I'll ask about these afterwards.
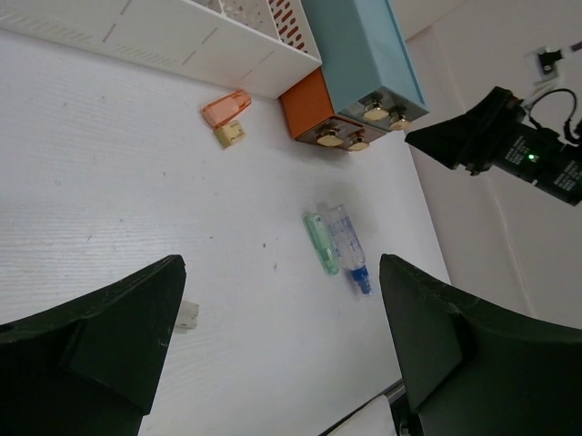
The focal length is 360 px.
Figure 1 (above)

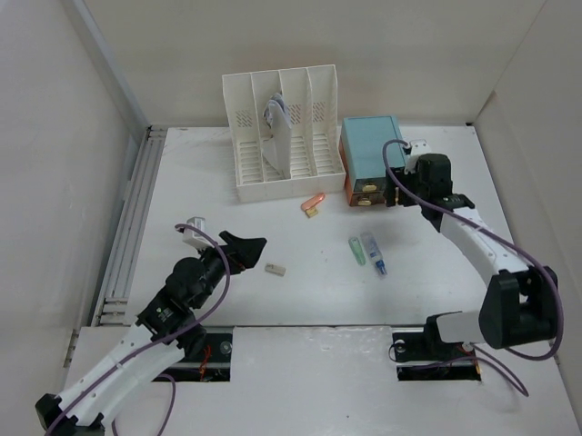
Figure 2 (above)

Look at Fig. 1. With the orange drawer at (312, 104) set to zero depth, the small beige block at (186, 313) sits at -0.180m.
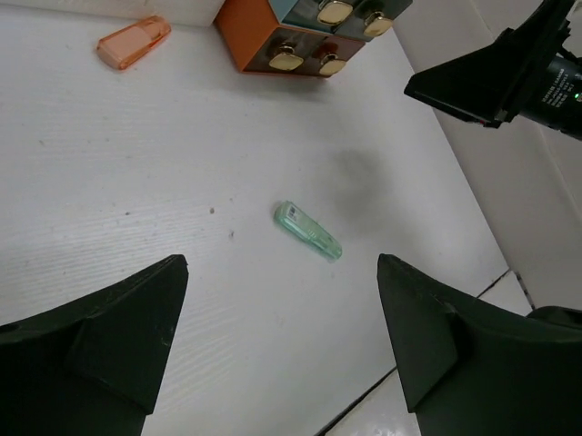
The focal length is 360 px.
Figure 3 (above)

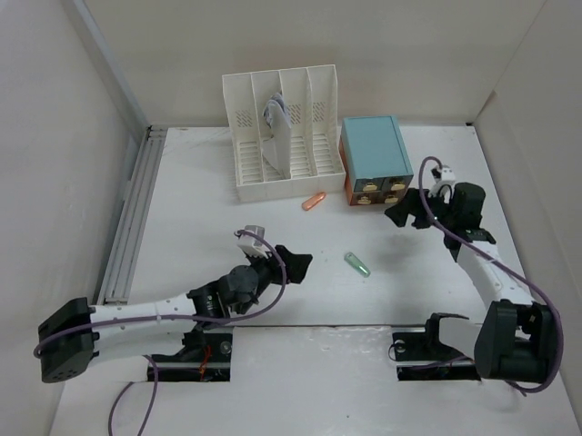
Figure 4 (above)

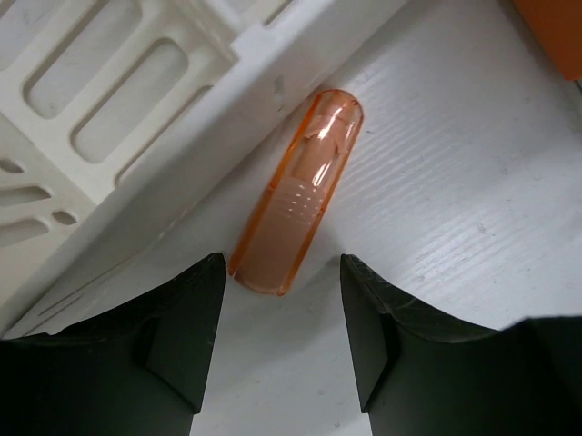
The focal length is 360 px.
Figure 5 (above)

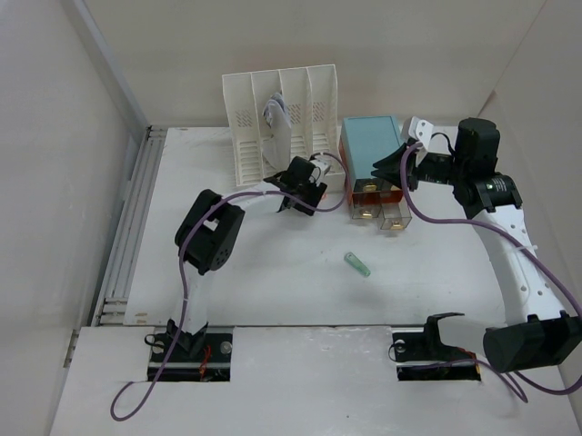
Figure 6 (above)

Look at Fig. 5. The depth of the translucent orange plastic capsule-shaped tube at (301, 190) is 0.135m.
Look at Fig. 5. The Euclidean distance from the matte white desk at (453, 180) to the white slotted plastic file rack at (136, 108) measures 0.130m.
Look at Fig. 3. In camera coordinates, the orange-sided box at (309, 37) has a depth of 0.382m.
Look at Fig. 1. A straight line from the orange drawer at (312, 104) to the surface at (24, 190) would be 0.340m long.
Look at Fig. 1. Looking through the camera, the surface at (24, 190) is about 0.241m away.
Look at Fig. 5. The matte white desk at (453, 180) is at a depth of 0.145m.
